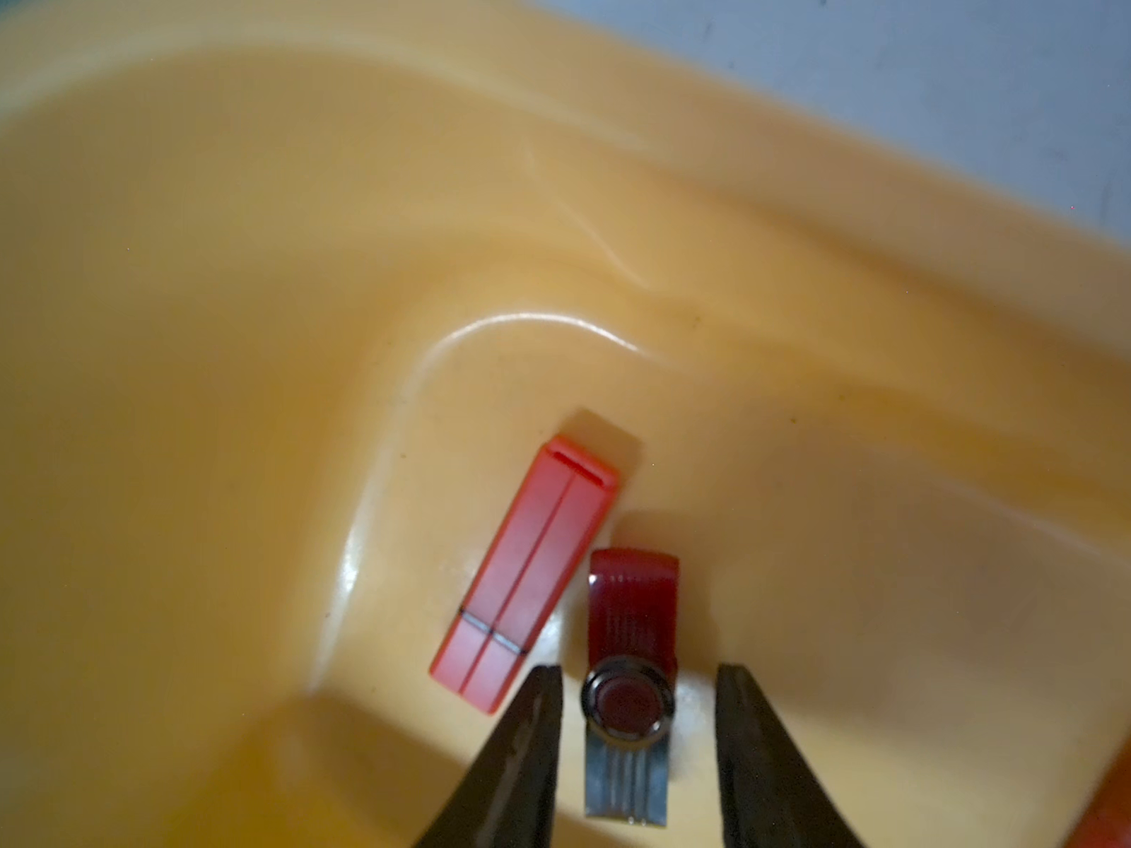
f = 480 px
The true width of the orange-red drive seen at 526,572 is 1.6 cm.
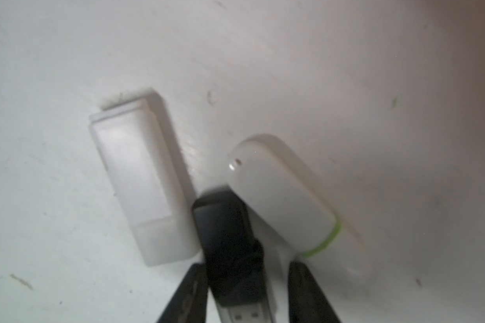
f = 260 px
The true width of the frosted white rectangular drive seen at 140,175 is 2.1 cm.
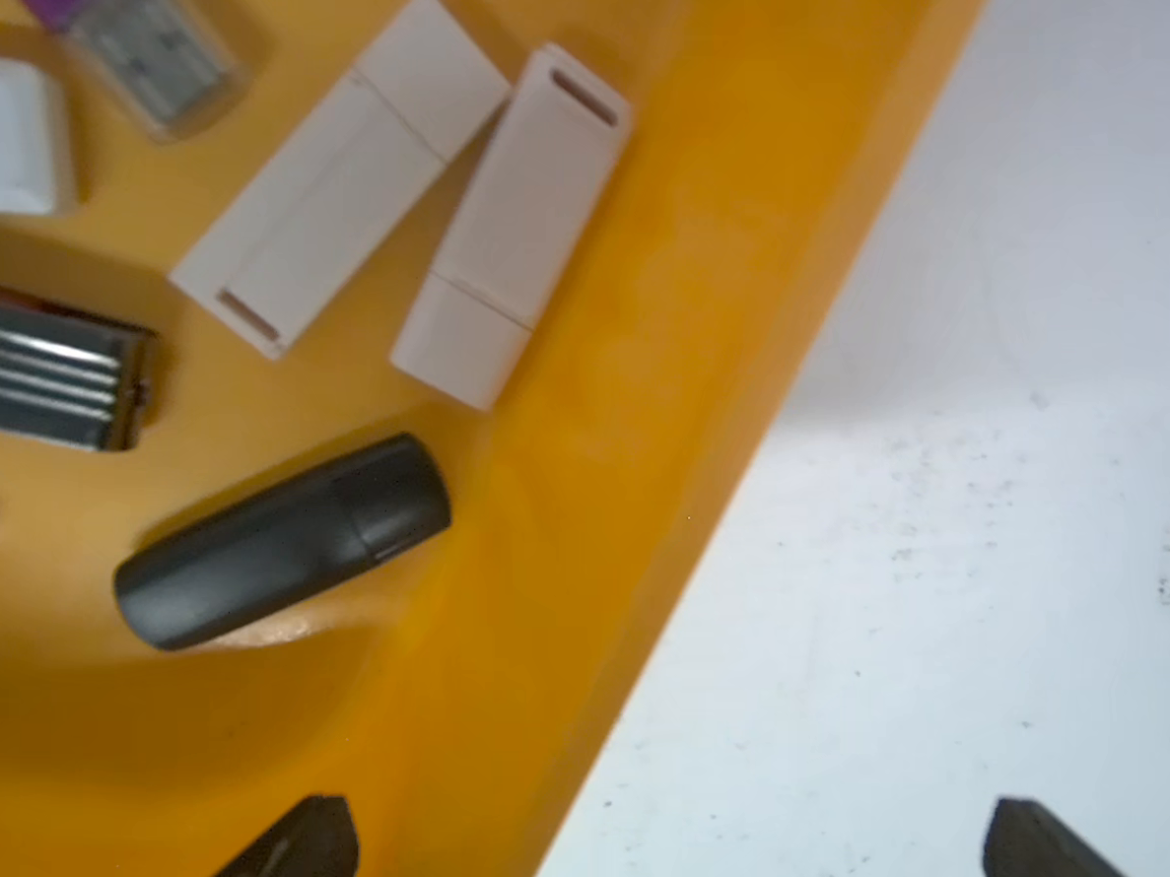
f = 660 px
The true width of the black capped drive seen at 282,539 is 1.9 cm.
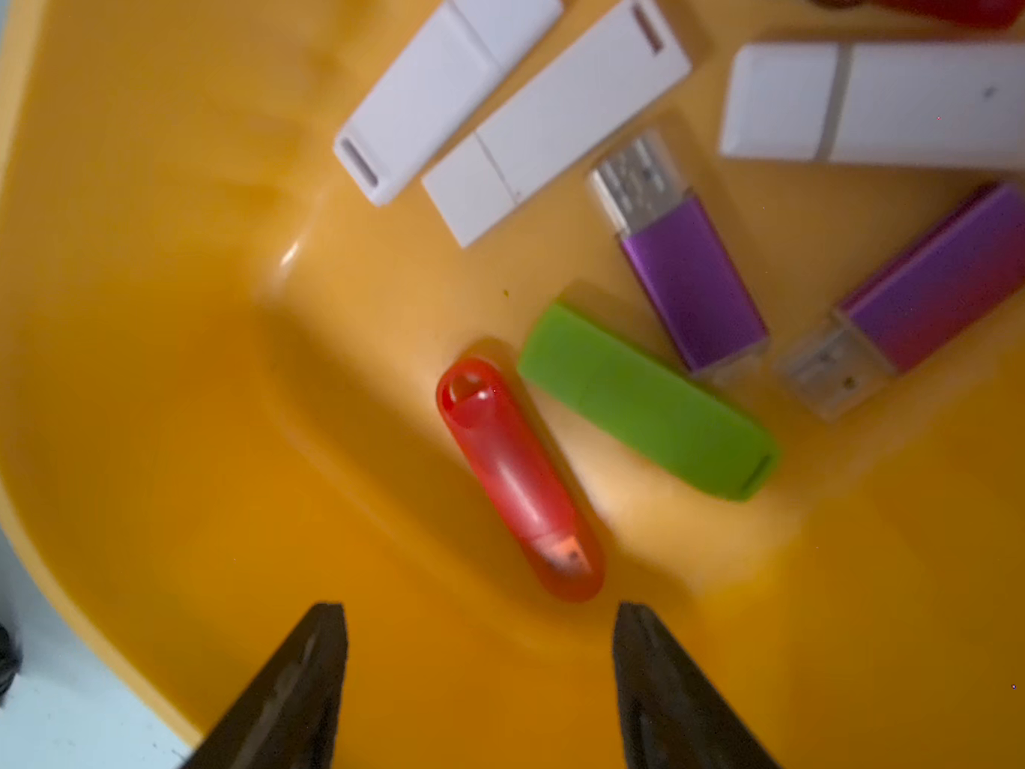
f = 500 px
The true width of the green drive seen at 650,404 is 1.9 cm.
